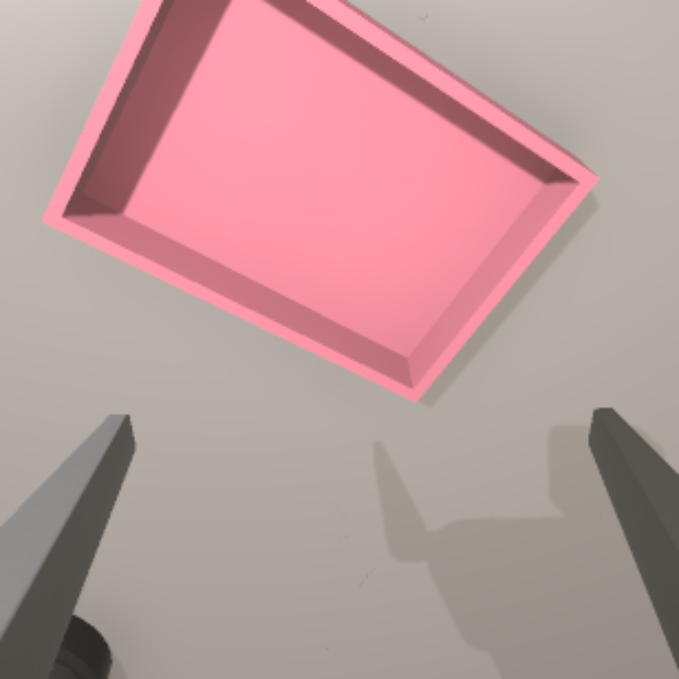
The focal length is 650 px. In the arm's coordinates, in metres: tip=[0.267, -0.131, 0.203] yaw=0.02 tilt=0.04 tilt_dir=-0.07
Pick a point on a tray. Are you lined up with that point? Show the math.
Tray: pixel (307, 164)
Where the gripper would land: (345, 178)
Error right in the picture ~ -0.013 m
Error up in the picture ~ 0.006 m
Picture right, in the arm's axes = (cos(yaw), sin(yaw)) = (cos(0.02), sin(0.02)) = (1.000, 0.020)
Picture up, in the arm's axes = (-sin(yaw), cos(yaw)) = (-0.020, 1.000)
Move = error right * picture right + error up * picture up = -0.013 * (1.000, 0.020) + 0.006 * (-0.020, 1.000) = (-0.013, 0.006) m
Goal = tip + move = (0.267, -0.131) + (-0.013, 0.006) = (0.254, -0.125) m
Length of the move = sqrt((-0.013)**2 + 0.006**2) = 0.014 m
Lined up (within 0.02 m)? 0.014 < 0.02, so yes
